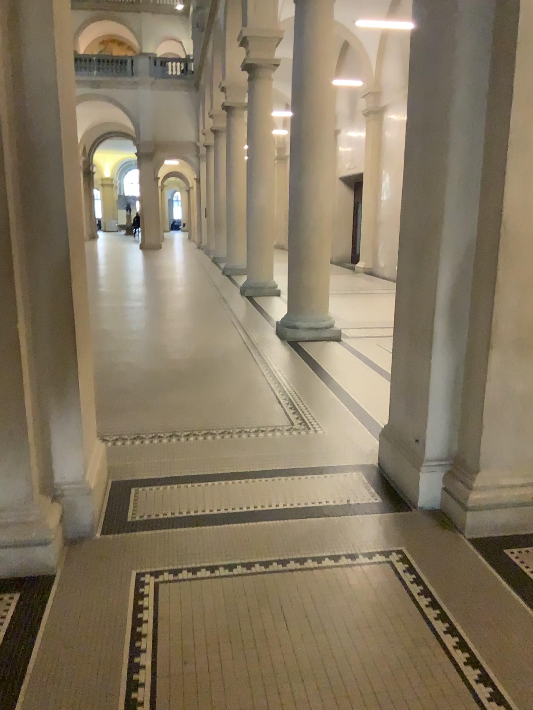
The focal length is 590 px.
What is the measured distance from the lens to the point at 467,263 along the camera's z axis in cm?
284

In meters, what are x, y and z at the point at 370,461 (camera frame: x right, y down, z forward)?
(0.66, 0.68, 3.79)

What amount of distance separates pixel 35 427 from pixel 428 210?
2.15 m

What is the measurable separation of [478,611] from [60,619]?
162cm

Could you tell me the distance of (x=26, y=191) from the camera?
7.97 feet

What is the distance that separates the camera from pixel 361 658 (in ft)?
6.87

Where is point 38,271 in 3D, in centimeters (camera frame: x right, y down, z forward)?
(-98, -36, 253)

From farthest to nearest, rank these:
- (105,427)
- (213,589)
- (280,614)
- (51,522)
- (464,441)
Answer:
1. (105,427)
2. (464,441)
3. (51,522)
4. (213,589)
5. (280,614)

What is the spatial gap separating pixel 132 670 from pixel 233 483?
1.47 meters

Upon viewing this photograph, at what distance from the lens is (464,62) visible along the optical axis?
2683mm

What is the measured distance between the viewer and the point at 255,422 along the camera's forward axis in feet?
14.4

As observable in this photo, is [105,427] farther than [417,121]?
Yes

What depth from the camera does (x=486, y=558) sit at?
8.91 feet

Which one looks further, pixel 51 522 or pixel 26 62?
pixel 51 522

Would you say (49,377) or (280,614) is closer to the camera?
(280,614)

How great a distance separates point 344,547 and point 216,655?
888mm

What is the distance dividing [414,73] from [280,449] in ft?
7.79

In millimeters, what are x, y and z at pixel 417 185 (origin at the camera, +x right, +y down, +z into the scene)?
(791, -892, 3101)

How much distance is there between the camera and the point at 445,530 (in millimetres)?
2972

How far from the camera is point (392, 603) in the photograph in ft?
7.81

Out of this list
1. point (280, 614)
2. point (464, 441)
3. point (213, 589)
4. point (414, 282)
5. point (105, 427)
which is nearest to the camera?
point (280, 614)

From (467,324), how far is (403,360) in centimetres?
56

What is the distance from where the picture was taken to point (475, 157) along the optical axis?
8.99 ft
